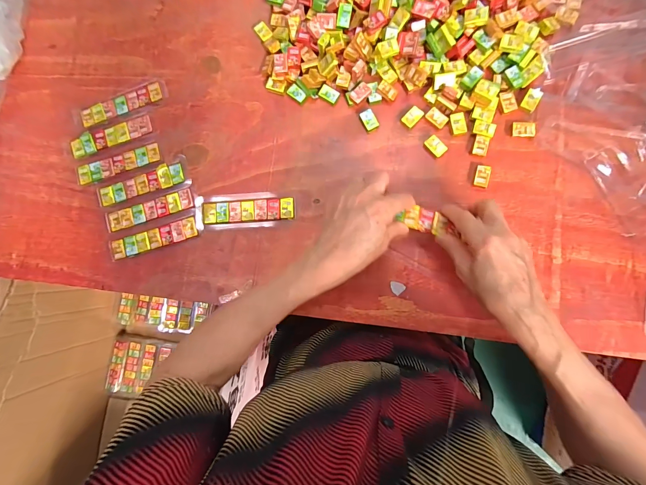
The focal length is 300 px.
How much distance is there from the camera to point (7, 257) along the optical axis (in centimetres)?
41.8

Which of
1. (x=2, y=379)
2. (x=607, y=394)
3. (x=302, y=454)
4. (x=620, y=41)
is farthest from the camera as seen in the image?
(x=2, y=379)

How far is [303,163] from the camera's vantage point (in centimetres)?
39.2

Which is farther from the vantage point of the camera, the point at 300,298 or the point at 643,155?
the point at 643,155

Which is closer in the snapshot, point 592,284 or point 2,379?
point 592,284

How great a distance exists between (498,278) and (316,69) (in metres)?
0.324

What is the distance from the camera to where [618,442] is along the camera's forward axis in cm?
25.3

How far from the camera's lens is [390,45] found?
357mm

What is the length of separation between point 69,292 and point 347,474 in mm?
669

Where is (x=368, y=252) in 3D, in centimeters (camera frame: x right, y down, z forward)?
(4.4, 1.0, 28.5)

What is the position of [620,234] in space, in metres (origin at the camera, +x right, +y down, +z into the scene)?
(0.351, -0.010, 0.352)

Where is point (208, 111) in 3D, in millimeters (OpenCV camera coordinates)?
(-160, -182, 415)

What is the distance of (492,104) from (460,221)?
17.9cm

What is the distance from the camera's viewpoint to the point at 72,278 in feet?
1.350

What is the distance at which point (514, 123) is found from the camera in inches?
14.38

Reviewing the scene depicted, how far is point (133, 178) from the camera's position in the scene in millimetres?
405

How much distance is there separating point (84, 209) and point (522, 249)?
538 millimetres

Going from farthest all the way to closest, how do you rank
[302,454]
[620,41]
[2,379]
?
[2,379], [620,41], [302,454]

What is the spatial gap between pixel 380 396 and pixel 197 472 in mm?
165

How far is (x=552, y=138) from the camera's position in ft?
1.207

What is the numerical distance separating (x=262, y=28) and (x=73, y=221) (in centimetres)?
37.1

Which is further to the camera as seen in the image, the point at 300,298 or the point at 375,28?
the point at 375,28

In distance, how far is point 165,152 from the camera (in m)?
0.408
